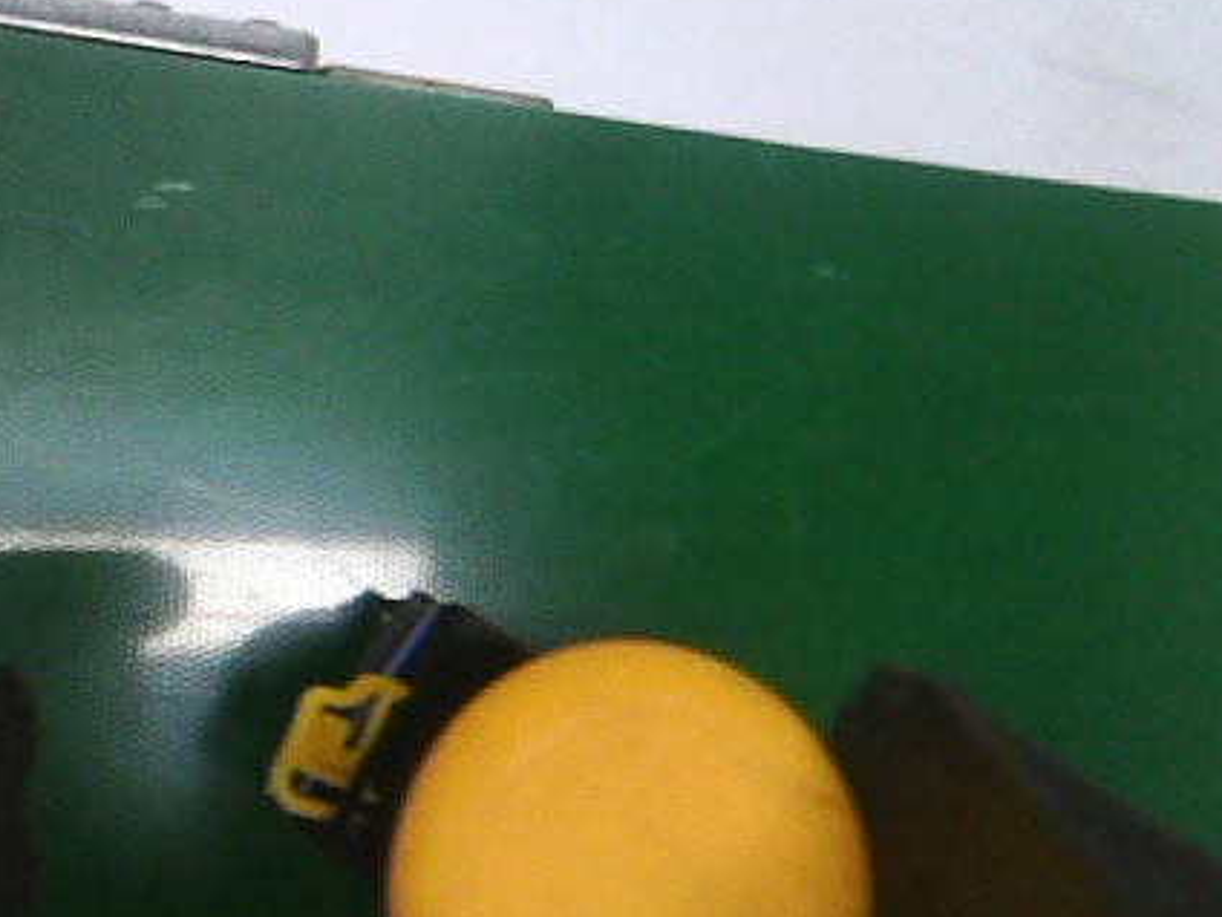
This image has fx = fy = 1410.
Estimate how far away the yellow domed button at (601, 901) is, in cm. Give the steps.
Real size ~ 3.9 cm
Endpoints: (390, 901), (868, 901)
Size in pixels = 868 - 390 = 478 px
Distance from the camera = focal length * real size / size in pixels = 1410 * 3.9 / 478 = 11.5 cm
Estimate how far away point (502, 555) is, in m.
0.183
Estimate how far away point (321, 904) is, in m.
0.173
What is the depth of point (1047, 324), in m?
0.206
